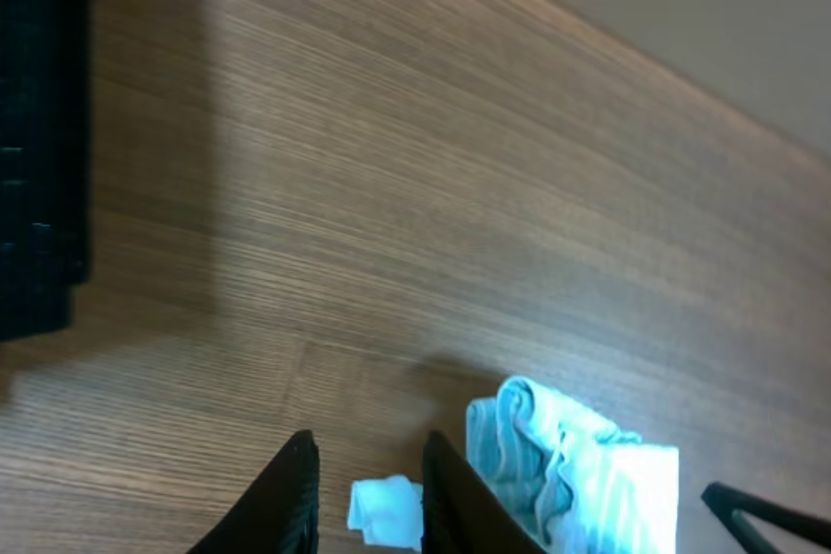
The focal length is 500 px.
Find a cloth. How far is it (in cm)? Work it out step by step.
Location: (580, 482)
Opposite edges: (467, 430), (674, 529)
Apparent span = sqrt((674 - 467)**2 + (529 - 430)**2) = 229 px
Real span ~ 13.9 cm
Depth = focal length * real span / apparent span = 500 * 13.9 / 229 = 30.3 cm
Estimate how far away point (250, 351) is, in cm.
27.8
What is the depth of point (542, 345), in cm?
34.2
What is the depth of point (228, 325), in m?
0.275
